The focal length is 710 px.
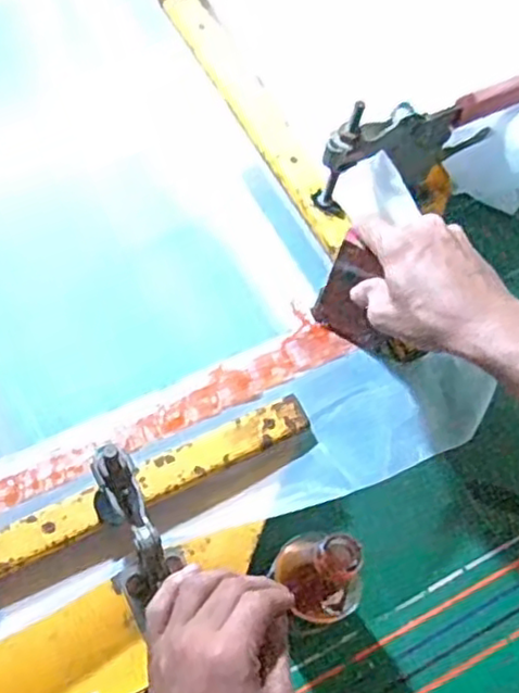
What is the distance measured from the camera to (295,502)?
53.7cm

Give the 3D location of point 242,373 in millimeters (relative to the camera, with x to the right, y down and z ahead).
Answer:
(-14, 23, 583)

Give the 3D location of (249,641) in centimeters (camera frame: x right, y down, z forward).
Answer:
(-0.5, 15.8, 36.8)

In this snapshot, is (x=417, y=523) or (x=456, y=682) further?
(x=417, y=523)

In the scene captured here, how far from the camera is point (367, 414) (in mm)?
576

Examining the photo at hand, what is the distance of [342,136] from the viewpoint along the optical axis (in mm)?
575

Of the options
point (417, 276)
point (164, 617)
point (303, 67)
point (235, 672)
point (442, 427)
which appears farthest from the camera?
point (303, 67)

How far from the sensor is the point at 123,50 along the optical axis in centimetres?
79.8

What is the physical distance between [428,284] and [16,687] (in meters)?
0.392

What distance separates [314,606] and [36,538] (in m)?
0.201

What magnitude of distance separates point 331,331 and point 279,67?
11.20 inches

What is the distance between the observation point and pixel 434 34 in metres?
0.693

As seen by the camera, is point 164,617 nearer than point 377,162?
Yes

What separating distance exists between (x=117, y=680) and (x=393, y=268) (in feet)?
1.118

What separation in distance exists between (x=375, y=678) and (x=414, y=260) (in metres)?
0.326

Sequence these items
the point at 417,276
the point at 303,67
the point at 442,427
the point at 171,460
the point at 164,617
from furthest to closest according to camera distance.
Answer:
the point at 303,67 > the point at 442,427 > the point at 171,460 > the point at 417,276 > the point at 164,617

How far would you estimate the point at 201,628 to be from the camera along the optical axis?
37.5 centimetres

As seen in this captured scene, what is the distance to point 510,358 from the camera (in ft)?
1.449

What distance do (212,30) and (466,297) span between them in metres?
0.421

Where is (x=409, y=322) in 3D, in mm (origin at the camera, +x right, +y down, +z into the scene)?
(99, -15, 485)

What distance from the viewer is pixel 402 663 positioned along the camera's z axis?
55.8cm

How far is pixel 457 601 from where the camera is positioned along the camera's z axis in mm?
590

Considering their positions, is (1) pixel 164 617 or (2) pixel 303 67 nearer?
(1) pixel 164 617
